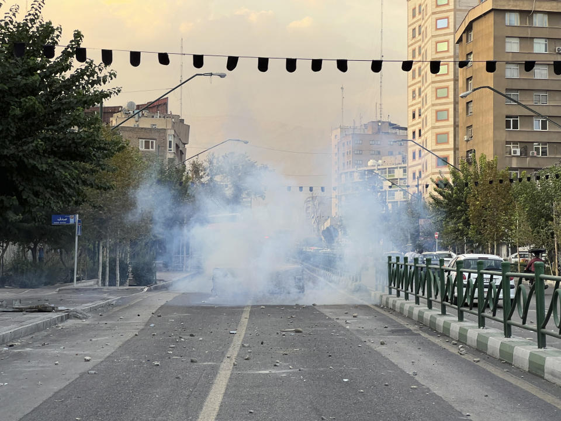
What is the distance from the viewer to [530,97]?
228ft

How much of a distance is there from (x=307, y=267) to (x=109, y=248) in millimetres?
19988

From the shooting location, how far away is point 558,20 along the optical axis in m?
70.6

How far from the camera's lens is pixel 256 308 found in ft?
60.8

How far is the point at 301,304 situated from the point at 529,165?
53.6 meters

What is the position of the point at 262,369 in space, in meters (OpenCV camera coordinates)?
(-0.21, 1.88, 8.82)

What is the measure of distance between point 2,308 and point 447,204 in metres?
38.1

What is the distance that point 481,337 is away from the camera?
35.0ft

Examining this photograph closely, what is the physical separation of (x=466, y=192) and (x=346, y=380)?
43434 millimetres

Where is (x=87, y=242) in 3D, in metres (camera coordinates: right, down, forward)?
(-9.27, 1.56, 36.03)

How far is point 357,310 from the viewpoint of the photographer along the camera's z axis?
18203mm

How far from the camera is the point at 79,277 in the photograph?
3641 centimetres

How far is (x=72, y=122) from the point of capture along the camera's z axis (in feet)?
54.0

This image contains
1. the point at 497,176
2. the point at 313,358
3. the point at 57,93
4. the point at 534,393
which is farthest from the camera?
the point at 497,176

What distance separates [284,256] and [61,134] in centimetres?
1349

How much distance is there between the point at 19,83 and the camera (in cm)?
1545

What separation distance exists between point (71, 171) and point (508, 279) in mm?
10058

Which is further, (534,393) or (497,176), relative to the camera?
(497,176)

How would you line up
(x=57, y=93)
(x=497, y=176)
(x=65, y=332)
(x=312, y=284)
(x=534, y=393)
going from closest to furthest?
(x=534, y=393) → (x=65, y=332) → (x=57, y=93) → (x=312, y=284) → (x=497, y=176)

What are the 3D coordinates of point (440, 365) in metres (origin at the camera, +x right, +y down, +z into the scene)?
(1.97, 1.91, 9.19)

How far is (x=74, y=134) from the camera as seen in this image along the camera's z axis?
1650 cm

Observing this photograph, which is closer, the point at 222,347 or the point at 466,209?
the point at 222,347

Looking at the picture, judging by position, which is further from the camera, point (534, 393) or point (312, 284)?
point (312, 284)
